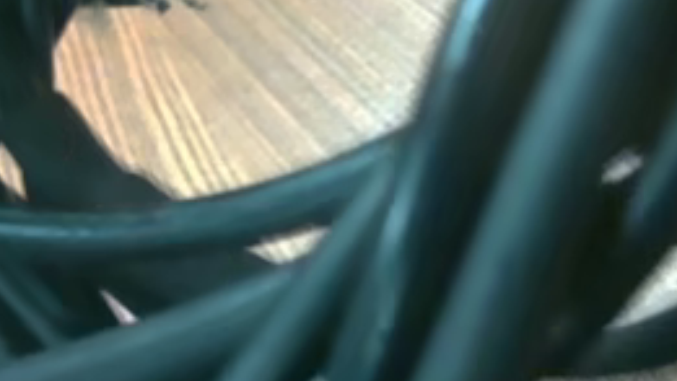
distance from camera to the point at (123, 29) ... 41.1 cm
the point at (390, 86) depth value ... 31.2 cm
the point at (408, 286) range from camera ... 6.6 cm
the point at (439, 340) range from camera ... 6.5 cm
